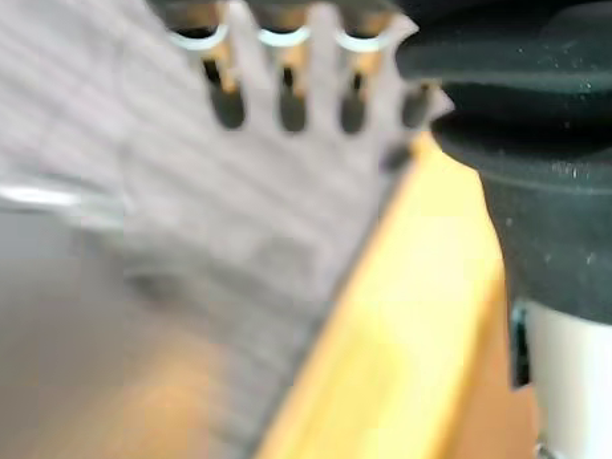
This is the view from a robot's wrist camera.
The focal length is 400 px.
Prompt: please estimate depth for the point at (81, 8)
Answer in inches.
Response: 22.1 in

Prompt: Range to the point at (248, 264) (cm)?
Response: 60.7 cm

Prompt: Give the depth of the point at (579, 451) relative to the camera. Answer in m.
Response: 0.085 m

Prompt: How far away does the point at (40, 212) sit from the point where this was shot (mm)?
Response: 513 mm

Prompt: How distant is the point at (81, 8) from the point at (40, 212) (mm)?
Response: 305 mm

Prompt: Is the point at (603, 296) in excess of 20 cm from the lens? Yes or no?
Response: no

